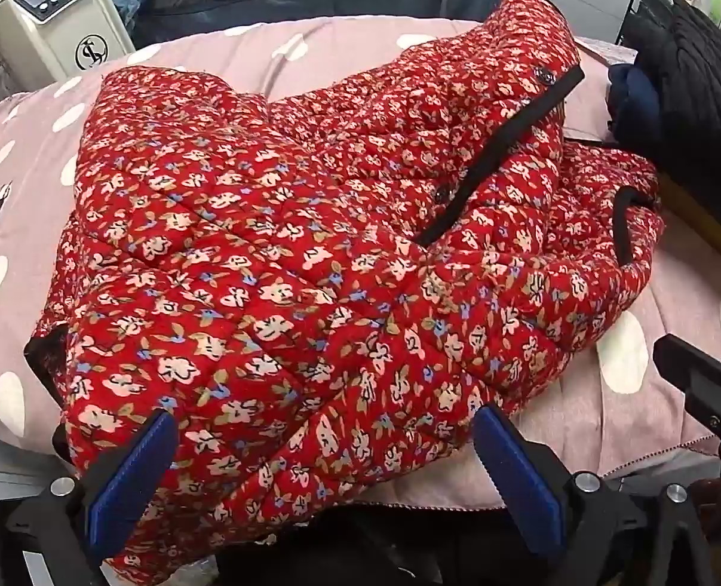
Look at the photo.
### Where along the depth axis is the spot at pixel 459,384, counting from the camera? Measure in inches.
8.1 inches

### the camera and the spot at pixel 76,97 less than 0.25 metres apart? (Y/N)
N

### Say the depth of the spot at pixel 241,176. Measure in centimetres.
22.2 centimetres

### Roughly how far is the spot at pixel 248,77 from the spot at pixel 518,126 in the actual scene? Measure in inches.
16.1 inches

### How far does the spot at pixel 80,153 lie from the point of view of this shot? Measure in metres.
0.218 metres

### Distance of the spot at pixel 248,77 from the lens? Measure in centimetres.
47.4 centimetres

